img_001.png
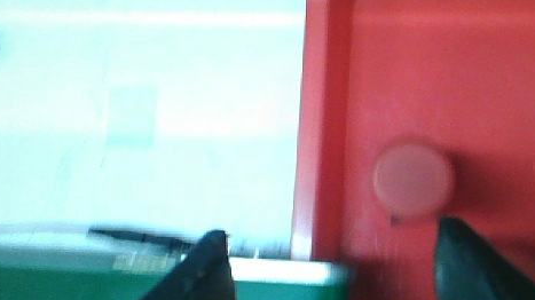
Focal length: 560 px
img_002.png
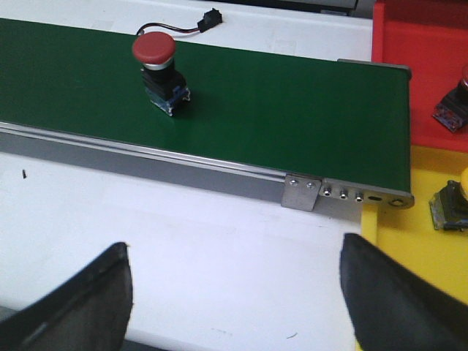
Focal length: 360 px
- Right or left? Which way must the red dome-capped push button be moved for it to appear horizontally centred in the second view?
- Right
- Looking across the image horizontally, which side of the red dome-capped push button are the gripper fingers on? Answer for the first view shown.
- Left
